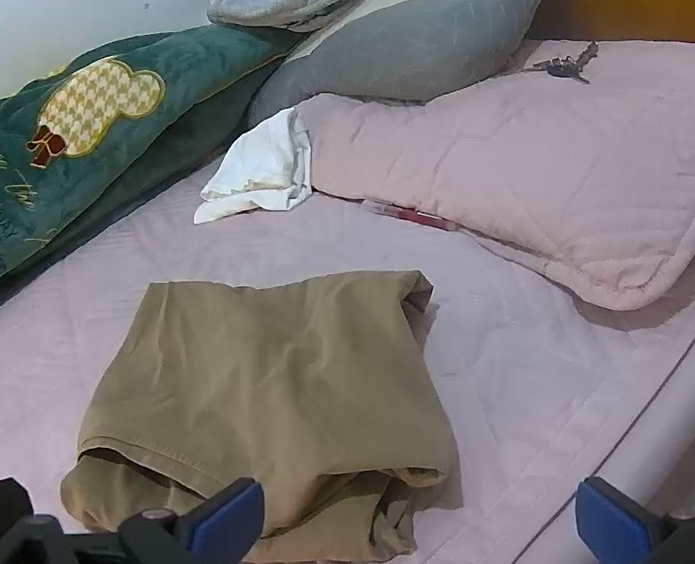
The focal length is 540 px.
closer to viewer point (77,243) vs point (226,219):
point (226,219)
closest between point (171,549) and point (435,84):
point (171,549)
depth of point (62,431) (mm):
416
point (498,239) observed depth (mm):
426
